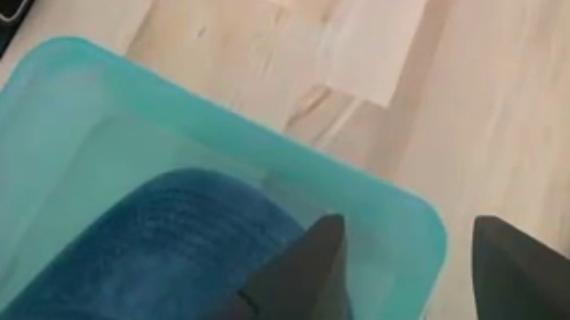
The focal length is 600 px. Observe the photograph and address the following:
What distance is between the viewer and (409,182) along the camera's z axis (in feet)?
0.987

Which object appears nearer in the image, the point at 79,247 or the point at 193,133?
the point at 79,247

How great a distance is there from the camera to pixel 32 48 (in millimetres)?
319

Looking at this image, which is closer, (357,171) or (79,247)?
(79,247)

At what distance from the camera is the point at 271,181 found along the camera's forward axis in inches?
11.93

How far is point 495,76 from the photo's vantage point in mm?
315

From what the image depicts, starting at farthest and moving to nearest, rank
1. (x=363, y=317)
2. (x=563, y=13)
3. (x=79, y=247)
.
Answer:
(x=563, y=13)
(x=363, y=317)
(x=79, y=247)

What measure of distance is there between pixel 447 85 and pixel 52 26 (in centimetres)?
21.1

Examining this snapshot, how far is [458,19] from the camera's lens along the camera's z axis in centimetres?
32.4

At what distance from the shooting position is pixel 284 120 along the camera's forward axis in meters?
0.310

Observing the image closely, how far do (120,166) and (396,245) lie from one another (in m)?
0.142

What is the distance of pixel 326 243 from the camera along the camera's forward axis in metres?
0.091

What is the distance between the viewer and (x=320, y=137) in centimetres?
30.8

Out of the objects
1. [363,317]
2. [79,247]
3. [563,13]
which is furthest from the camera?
[563,13]

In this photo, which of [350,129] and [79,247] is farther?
[350,129]

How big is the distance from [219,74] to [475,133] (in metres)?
0.138

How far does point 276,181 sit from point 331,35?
86 millimetres

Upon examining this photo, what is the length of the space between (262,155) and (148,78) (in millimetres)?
72

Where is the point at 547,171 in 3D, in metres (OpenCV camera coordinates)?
(0.139, 0.007, 0.300)

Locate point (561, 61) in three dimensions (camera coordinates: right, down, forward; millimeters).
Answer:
(156, -55, 316)

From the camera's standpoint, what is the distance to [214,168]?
305 millimetres

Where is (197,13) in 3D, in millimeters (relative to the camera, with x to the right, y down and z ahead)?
(-46, -79, 327)

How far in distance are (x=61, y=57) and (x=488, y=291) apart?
0.907 ft
